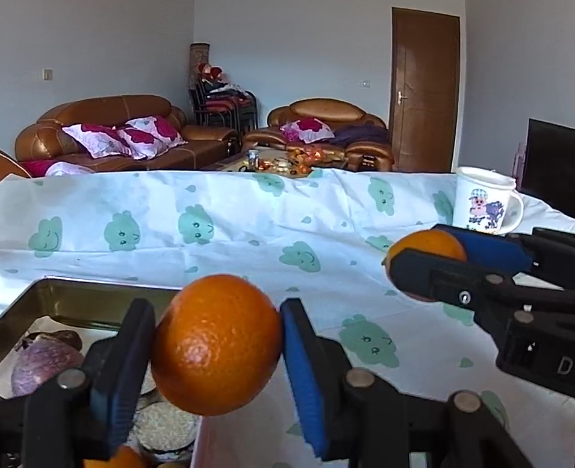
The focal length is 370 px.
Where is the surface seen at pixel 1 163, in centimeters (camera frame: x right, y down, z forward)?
(-98.5, -24.1, 98.2)

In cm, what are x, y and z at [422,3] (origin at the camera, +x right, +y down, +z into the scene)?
(180.2, -271.2, 365.6)

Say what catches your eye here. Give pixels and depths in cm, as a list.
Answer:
- cloud-printed tablecloth (167, 225): 43.7 cm

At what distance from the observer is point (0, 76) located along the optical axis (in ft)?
5.977

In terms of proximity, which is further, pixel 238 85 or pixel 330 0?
pixel 238 85

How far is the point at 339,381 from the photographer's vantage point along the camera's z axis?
0.083 m

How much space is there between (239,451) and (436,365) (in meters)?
0.164

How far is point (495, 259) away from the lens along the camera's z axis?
0.162 meters

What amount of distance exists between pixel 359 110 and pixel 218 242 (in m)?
3.878

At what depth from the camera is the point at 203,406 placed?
97 millimetres

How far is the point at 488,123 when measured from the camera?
3277 millimetres

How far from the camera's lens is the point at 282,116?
409.3 cm

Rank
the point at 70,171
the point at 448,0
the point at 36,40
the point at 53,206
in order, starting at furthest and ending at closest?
the point at 448,0
the point at 36,40
the point at 70,171
the point at 53,206

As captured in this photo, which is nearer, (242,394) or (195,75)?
(242,394)

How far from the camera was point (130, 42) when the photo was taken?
3170mm

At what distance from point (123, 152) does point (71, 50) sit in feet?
3.842

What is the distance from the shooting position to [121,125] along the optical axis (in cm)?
281.4

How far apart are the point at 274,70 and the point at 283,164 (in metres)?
2.588
